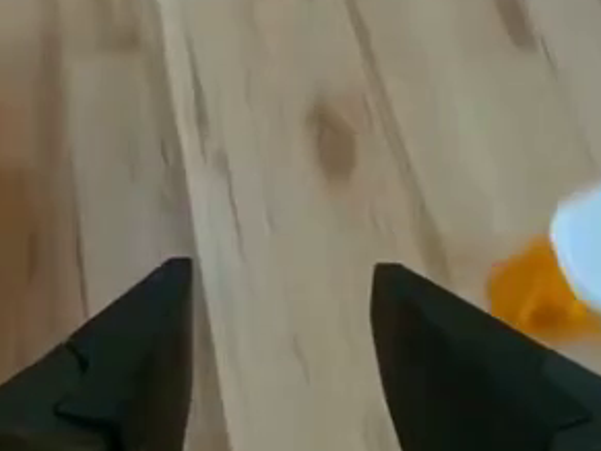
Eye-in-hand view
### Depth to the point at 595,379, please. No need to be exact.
About 7 cm.

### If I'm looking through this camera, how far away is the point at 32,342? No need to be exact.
About 24 cm.

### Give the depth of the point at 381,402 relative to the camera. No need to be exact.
About 26 cm.

